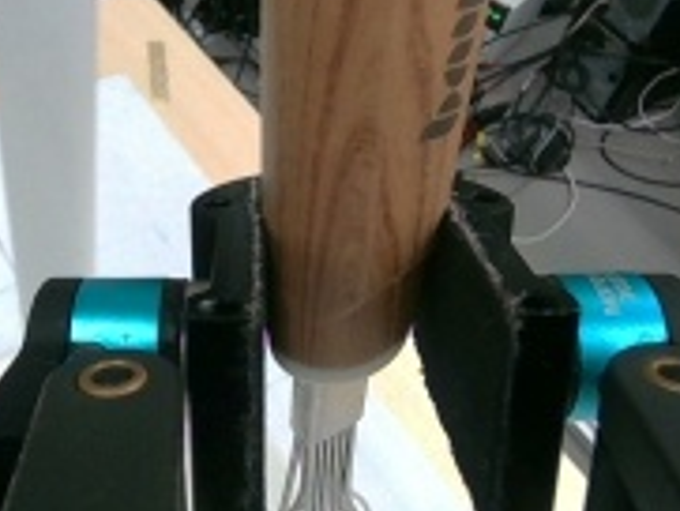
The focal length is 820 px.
> How far is point (x=58, y=92) from where the picture was taken? Answer in a sentence.
That's 146 mm.
> Which one's nearer, point (x=501, y=392) or point (x=430, y=313)? Tell me briefly.
Point (x=501, y=392).
> Check the photo: how much farther is point (x=456, y=501) than point (x=9, y=437)? Tell me briefly.
Around 343 mm deeper.
> In this picture, how far from the camera is point (x=524, y=302)? Answer in a sentence.
It's about 78 mm away.
> Find the distance between point (x=633, y=148) and the camera. Tell me briefly.
Maybe 1631 mm.
